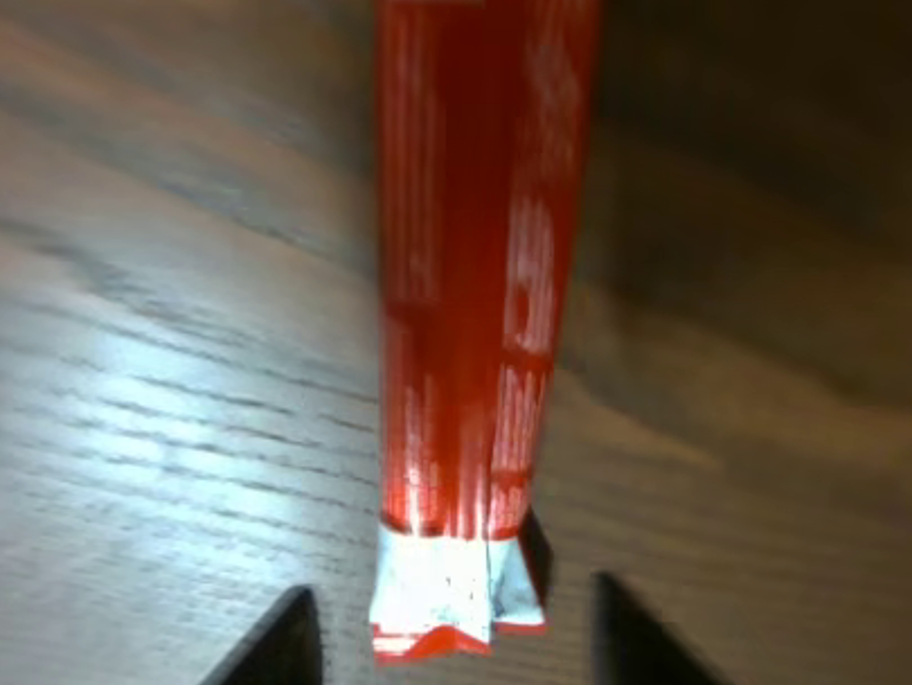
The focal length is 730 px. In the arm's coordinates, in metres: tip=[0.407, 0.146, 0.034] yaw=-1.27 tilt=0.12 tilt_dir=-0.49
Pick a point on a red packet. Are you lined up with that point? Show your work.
Red packet: pixel (487, 32)
Where the gripper would land: (424, 531)
Error right in the picture ≈ 0.008 m
Error up in the picture ≈ 0.074 m
Picture right, in the arm's axes = (cos(yaw), sin(yaw)) = (cos(-1.27), sin(-1.27)) = (0.296, -0.955)
Picture up, in the arm's axes = (-sin(yaw), cos(yaw)) = (0.955, 0.296)
Move = error right × picture right + error up × picture up = 0.008 × (0.296, -0.955) + 0.074 × (0.955, 0.296) = (0.073, 0.014) m
Target = tip + move = (0.407, 0.146) + (0.073, 0.014) = (0.480, 0.160) m
Length of the move = √(0.073² + 0.014²) = 0.074 m
Lined up (within 0.02 m)? 0.074 ≥ 0.02, so no
